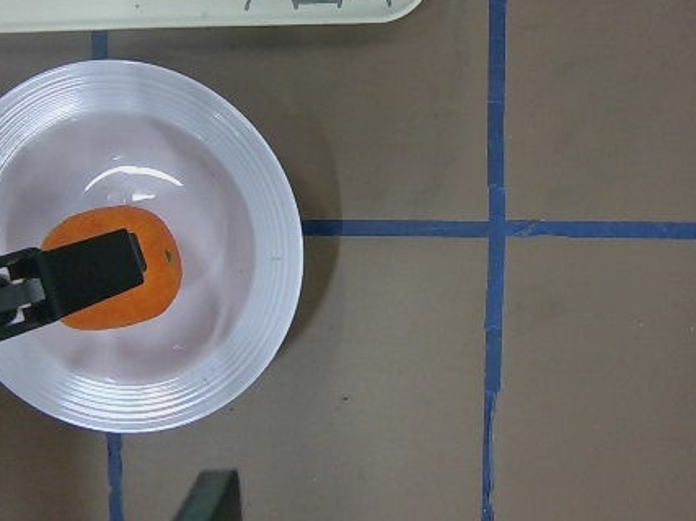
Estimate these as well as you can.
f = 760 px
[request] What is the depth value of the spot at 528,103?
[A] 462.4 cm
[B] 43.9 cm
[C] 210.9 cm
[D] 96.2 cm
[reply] B
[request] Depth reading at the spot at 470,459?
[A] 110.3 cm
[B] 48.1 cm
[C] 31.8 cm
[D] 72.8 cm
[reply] B
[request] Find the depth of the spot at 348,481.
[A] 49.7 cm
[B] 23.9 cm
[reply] A
